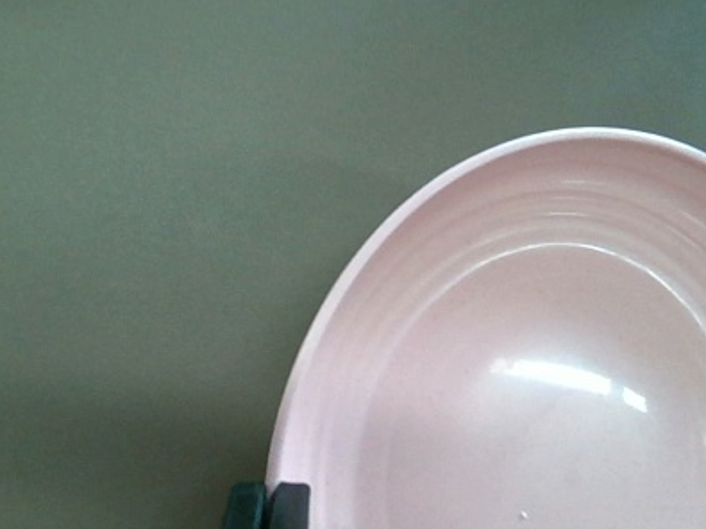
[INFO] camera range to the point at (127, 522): 24.6cm
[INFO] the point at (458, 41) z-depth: 28.0cm
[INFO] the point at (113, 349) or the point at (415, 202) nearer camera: the point at (415, 202)
